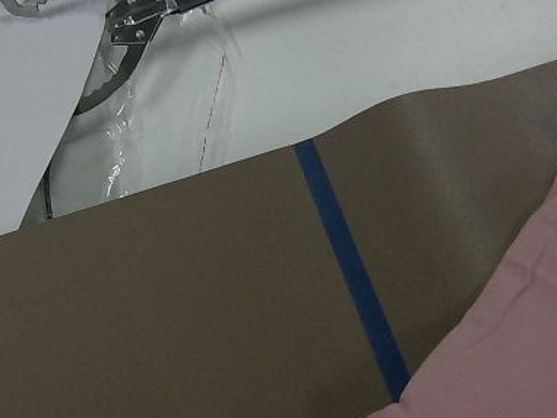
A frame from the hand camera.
**Question:** How far does the camera sit from point <260, 142>? (in cm)
**Answer:** 47.3 centimetres

**Question:** How far is point <437, 281> from where the picture was taken? (in cm)
**Answer:** 29.9 centimetres

**Question:** Where along the depth axis is point <2, 335>, counting from the camera? (in cm)
**Answer:** 30.5 centimetres

